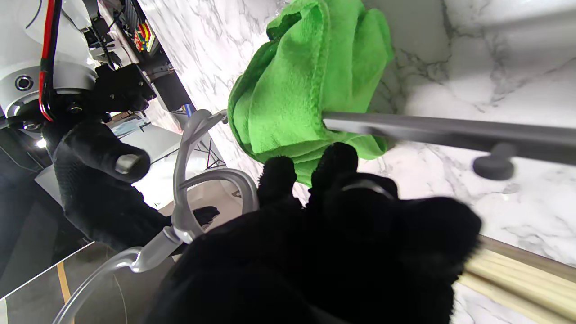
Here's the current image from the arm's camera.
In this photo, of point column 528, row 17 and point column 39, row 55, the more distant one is point column 39, row 55.
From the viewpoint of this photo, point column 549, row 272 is 196 mm away.
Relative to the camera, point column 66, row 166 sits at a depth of 188 mm.
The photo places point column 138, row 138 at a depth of 3233 mm.
